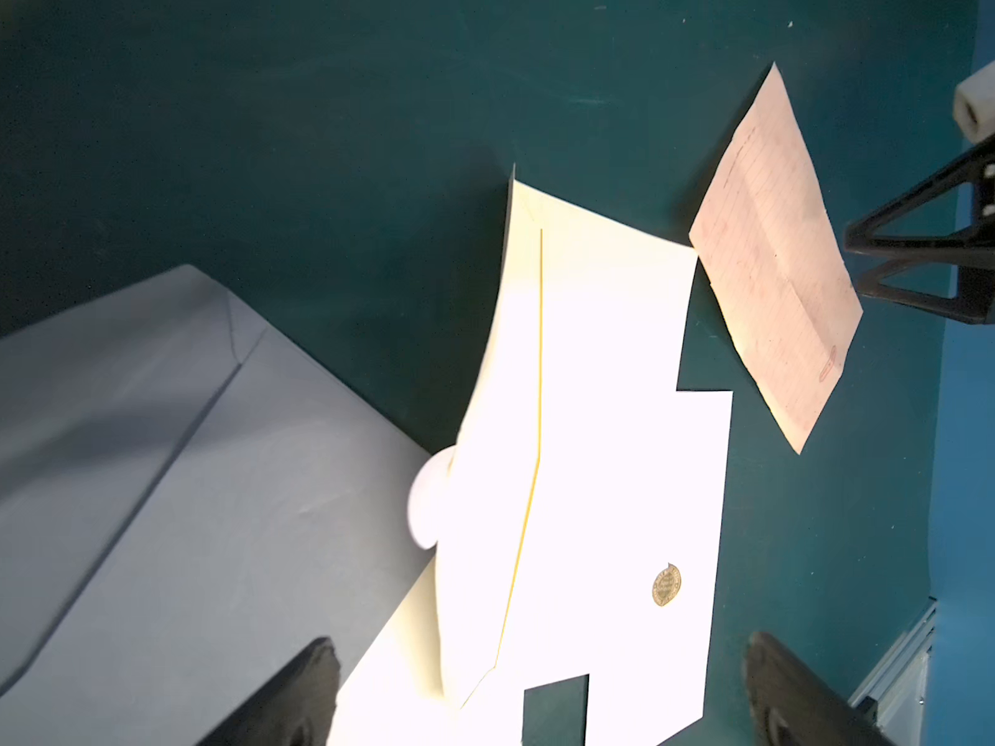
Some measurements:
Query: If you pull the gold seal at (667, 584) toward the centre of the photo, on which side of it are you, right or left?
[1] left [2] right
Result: 1
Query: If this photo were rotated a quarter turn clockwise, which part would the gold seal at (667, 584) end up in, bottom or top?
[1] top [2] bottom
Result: 2
